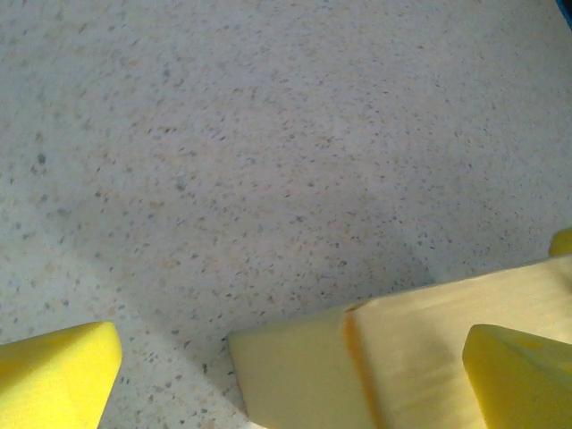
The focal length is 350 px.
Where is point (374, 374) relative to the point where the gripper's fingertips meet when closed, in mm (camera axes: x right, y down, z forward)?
(21, 6, -6)

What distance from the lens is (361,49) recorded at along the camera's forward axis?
297mm

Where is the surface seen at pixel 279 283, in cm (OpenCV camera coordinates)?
(-0.4, 3.9, 19.3)

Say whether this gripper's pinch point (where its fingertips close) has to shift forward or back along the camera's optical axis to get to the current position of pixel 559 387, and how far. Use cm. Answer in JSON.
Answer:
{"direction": "back", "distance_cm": 3.1}

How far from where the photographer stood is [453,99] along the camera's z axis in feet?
1.096

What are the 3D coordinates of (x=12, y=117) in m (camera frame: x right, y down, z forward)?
(-0.129, -0.046, 0.163)

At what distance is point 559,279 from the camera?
132 mm

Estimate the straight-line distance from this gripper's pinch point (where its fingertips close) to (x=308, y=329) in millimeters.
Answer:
15

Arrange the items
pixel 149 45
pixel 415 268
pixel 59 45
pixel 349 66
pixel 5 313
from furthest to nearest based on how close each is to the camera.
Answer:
pixel 349 66, pixel 415 268, pixel 149 45, pixel 59 45, pixel 5 313

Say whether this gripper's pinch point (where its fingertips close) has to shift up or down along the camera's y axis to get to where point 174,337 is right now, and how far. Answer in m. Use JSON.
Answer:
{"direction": "down", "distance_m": 0.023}

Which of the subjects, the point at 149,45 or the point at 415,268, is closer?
the point at 149,45

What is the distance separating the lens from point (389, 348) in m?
0.090

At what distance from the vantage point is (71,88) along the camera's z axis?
0.179 meters

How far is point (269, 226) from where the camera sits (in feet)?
0.664

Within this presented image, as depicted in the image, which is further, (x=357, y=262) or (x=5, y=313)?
(x=357, y=262)

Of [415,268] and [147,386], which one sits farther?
[415,268]

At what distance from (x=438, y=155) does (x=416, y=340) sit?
23.6 centimetres

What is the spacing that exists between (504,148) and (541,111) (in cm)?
12.2

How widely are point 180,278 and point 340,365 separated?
0.335 ft

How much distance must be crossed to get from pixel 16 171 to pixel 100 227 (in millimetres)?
44

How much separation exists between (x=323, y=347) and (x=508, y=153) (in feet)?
1.110

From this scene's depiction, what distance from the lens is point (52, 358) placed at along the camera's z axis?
0.230 ft

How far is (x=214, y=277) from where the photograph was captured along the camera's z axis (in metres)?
0.179

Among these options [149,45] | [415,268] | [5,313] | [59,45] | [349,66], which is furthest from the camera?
[349,66]

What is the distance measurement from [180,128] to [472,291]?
166 millimetres

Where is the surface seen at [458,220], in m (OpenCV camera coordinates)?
(0.139, 0.005, 0.278)

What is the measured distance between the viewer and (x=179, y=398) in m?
0.154
